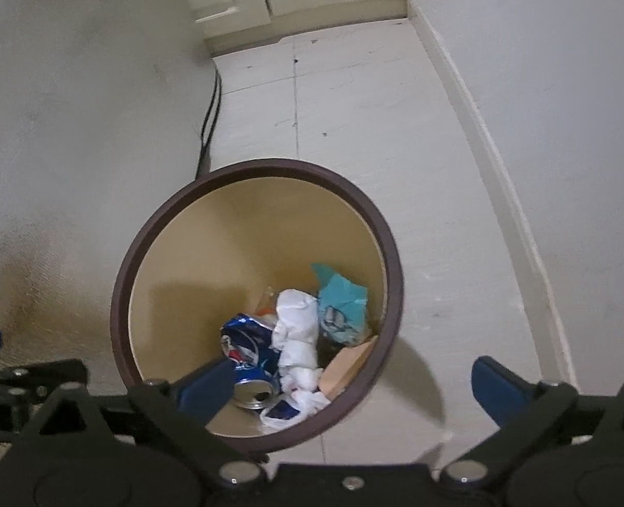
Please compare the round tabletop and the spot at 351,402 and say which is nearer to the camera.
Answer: not in this picture
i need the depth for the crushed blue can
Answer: 42.5 cm
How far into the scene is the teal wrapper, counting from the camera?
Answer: 41.4 cm
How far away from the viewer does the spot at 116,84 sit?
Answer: 46.4 cm
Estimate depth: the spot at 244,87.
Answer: 82.5 cm
